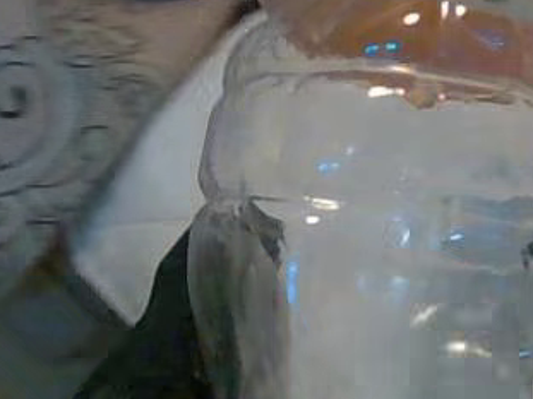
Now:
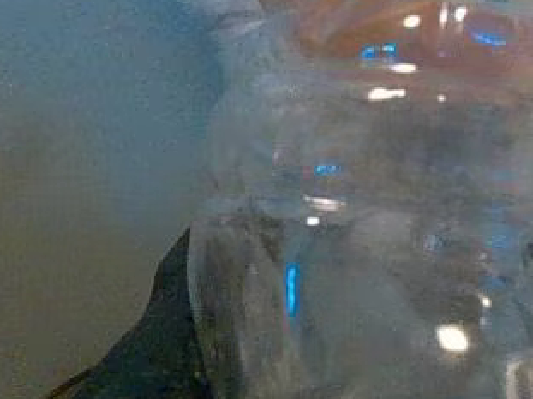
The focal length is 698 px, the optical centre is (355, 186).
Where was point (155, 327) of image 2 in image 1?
on the gripper
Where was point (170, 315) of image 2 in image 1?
on the gripper
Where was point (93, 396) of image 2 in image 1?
on the gripper
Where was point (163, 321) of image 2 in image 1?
on the gripper
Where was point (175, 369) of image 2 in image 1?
on the gripper
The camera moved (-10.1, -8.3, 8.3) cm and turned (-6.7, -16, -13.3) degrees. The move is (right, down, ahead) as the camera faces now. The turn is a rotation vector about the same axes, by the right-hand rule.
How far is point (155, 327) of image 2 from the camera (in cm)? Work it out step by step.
In image 1: it moves with the camera, so can't triangulate
Depth ≈ 6.7 cm
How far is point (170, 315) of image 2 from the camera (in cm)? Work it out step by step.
In image 1: it moves with the camera, so can't triangulate
Depth ≈ 6.8 cm
